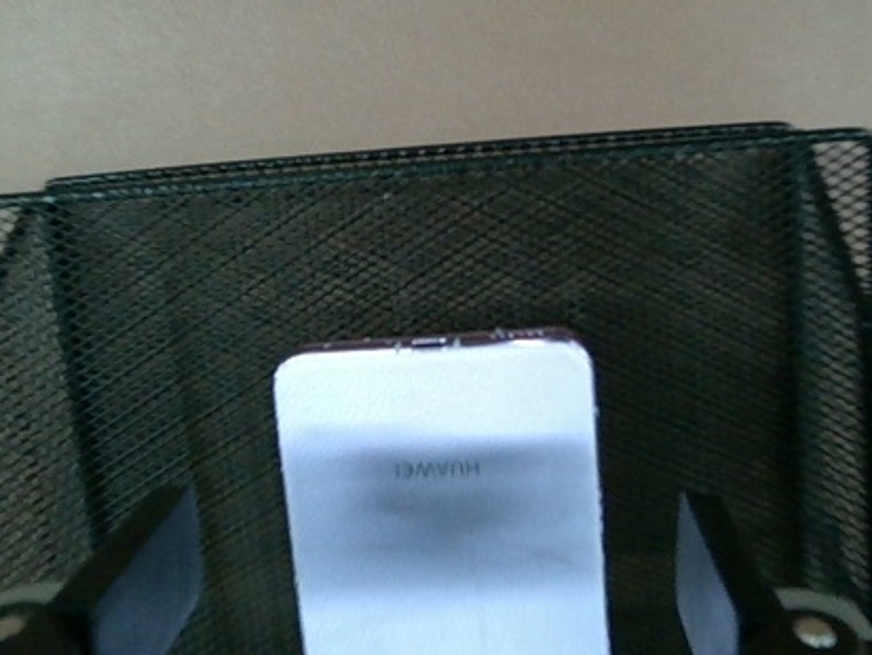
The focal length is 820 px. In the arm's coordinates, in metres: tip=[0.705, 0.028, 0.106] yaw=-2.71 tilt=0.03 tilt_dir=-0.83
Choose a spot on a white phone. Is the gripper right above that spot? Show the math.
White phone: pixel (440, 455)
Going straight down, the gripper lands at: (452, 464)
Gap right in the image ~ -0.002 m
Gap up in the image ~ 0.002 m
Image right, in the arm's axes = (cos(yaw), sin(yaw)) = (cos(-2.71), sin(-2.71)) = (-0.908, -0.418)
Image up, in the arm's axes = (-sin(yaw), cos(yaw)) = (0.418, -0.908)
Move = gap right * image right + gap up * image up = -0.002 * (-0.908, -0.418) + 0.002 * (0.418, -0.908) = (0.003, -0.001) m
Goal = tip + move = (0.705, 0.028) + (0.003, -0.001) = (0.708, 0.027) m
Length of the move = sqrt(0.003**2 + (-0.001)**2) = 0.003 m
Lined up (within 0.02 m)? 0.003 < 0.02, so yes
